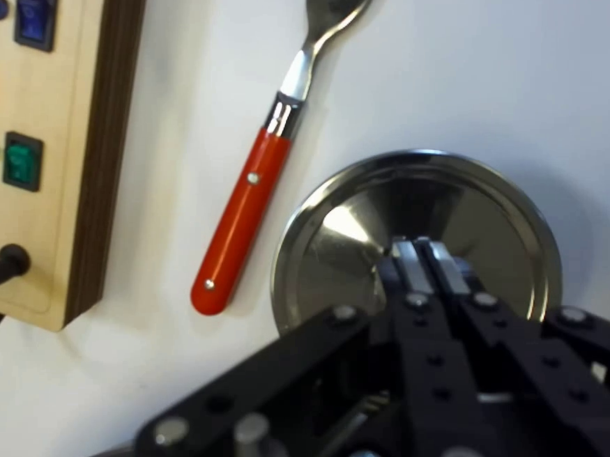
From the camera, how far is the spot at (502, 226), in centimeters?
17.4 cm
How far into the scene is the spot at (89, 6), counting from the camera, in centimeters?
18.9 cm
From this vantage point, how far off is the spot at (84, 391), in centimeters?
26.9 cm
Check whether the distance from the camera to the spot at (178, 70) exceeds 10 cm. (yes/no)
yes
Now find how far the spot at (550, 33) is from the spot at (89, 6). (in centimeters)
16.6 cm
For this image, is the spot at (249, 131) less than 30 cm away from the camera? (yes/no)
yes
